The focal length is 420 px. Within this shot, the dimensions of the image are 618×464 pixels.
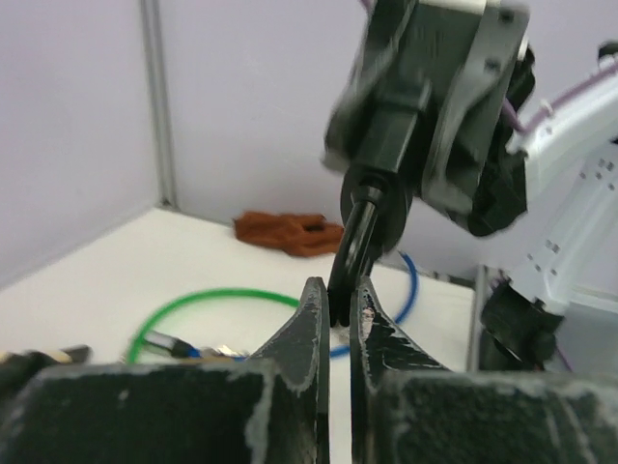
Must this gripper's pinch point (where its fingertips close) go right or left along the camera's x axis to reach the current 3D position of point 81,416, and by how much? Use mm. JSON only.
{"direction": "left", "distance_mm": 30}

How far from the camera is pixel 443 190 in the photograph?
156 millimetres

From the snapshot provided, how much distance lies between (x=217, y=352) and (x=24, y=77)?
513 millimetres

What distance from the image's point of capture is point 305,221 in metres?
0.87

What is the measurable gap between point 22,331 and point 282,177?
0.51m

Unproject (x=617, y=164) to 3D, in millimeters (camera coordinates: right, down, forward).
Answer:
(324, -71, 405)

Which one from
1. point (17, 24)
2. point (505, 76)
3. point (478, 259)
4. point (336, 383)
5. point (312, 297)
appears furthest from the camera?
point (478, 259)

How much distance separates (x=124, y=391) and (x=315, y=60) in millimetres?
805

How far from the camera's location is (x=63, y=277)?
71.7 cm

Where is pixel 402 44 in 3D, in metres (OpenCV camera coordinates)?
(0.044, -0.087, 0.191)

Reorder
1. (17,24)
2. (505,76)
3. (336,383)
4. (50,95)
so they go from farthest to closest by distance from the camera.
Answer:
1. (50,95)
2. (17,24)
3. (505,76)
4. (336,383)

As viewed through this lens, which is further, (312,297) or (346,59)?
(346,59)

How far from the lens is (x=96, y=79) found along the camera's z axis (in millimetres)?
787

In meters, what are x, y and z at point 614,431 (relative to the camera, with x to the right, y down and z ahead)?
(0.023, 0.015, 0.029)

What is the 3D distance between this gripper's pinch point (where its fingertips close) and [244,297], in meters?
0.56

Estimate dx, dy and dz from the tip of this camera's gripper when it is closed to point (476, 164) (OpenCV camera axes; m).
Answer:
(0.059, -0.048, 0.025)

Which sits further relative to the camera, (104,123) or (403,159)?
(104,123)

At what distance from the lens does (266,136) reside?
875 mm

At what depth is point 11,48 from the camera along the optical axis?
2.128 ft

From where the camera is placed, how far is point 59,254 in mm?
782

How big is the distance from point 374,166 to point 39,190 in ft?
2.52

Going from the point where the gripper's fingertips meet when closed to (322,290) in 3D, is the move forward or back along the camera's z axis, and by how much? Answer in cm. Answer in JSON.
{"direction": "back", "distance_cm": 2.3}

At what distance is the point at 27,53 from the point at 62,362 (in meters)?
0.47

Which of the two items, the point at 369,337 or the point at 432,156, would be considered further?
the point at 432,156

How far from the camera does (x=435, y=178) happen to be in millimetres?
142

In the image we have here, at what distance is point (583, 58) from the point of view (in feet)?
1.94

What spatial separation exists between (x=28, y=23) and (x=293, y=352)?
2.580ft
